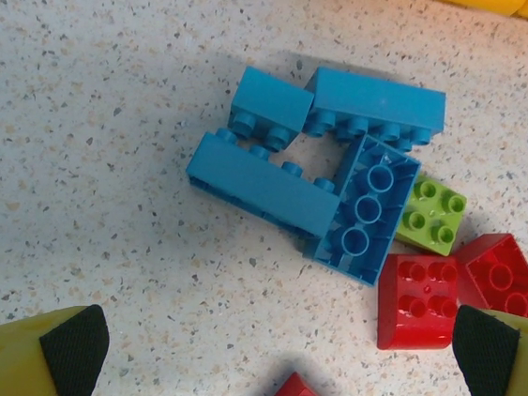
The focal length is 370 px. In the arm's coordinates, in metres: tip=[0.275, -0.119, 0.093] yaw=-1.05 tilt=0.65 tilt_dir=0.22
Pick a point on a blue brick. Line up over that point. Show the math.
Blue brick: at (374, 179)
Spot straight below the gripper: (243, 290)
Gap right in the image ~ 0.060 m
Gap up in the image ~ 0.052 m
Image right, in the arm's axes = (cos(yaw), sin(yaw)) = (cos(-1.05), sin(-1.05)) = (0.498, -0.867)
Image up, in the arm's axes = (-sin(yaw), cos(yaw)) = (0.867, 0.498)
Move = gap right * image right + gap up * image up = 0.060 * (0.498, -0.867) + 0.052 * (0.867, 0.498) = (0.075, -0.026) m
New position = tip + move = (0.275, -0.119) + (0.075, -0.026) = (0.350, -0.145) m
Length of the move = sqrt(0.075**2 + (-0.026)**2) = 0.079 m
Lined up before moving (within 0.02 m)? 0.079 >= 0.02, so no
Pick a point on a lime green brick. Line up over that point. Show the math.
Lime green brick: at (435, 207)
Spot straight below the gripper: (243, 290)
Gap right in the image ~ 0.091 m
Gap up in the image ~ 0.040 m
Image right, in the arm's axes = (cos(yaw), sin(yaw)) = (cos(-1.05), sin(-1.05)) = (0.498, -0.867)
Image up, in the arm's axes = (-sin(yaw), cos(yaw)) = (0.867, 0.498)
Move = gap right * image right + gap up * image up = 0.091 * (0.498, -0.867) + 0.040 * (0.867, 0.498) = (0.080, -0.059) m
New position = tip + move = (0.275, -0.119) + (0.080, -0.059) = (0.355, -0.178) m
Length of the move = sqrt(0.080**2 + (-0.059)**2) = 0.099 m
Lined up before moving (within 0.02 m)? 0.099 >= 0.02, so no
